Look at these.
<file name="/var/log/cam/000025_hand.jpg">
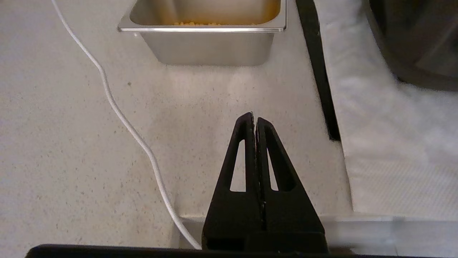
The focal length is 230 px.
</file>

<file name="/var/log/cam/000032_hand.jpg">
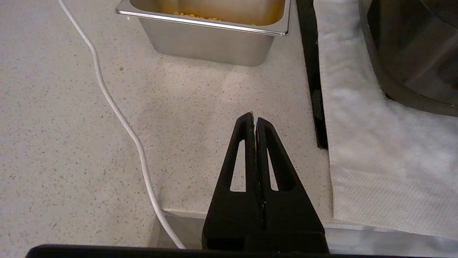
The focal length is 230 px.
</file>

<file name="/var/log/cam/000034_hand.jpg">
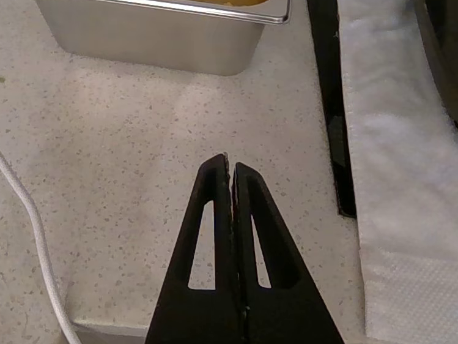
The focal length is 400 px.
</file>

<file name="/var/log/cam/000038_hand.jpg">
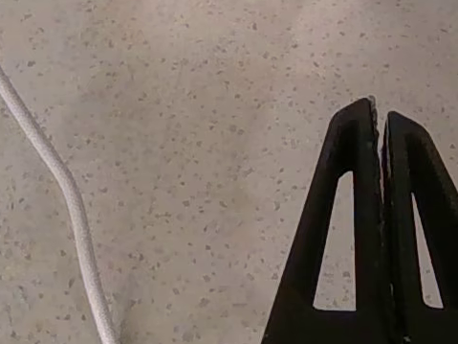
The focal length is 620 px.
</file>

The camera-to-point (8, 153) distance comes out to thirteen inches.
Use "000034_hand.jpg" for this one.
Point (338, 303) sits twelve inches from the camera.
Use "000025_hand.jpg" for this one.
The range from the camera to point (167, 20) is eighteen inches.
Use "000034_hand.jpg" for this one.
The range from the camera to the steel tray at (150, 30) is fourteen inches.
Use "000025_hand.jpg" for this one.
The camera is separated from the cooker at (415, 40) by eleven inches.
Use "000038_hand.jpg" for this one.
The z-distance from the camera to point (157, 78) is fourteen inches.
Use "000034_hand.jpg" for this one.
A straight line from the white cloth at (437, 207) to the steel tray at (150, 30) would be eleven inches long.
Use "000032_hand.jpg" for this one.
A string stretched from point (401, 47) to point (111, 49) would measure eighteen inches.
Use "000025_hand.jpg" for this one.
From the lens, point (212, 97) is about fifteen inches away.
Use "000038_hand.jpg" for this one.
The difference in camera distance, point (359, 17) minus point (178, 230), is three inches.
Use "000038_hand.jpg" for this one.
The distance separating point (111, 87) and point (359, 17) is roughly six inches.
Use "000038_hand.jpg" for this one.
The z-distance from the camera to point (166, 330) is eleven inches.
